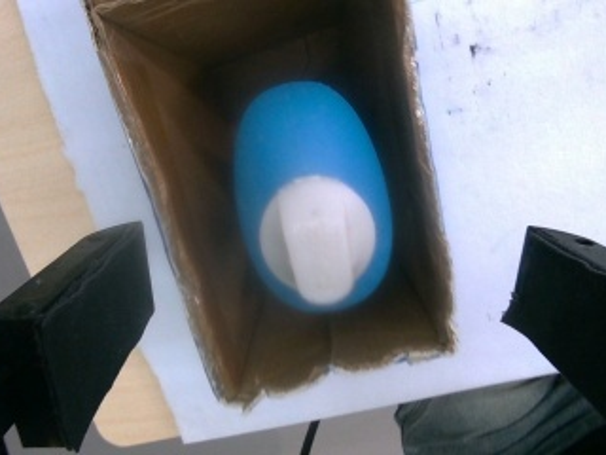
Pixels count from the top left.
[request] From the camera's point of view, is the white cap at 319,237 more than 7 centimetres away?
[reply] yes
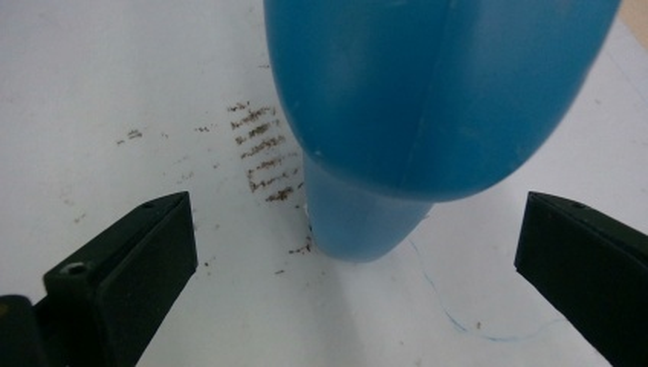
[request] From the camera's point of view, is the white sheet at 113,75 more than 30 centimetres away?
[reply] no
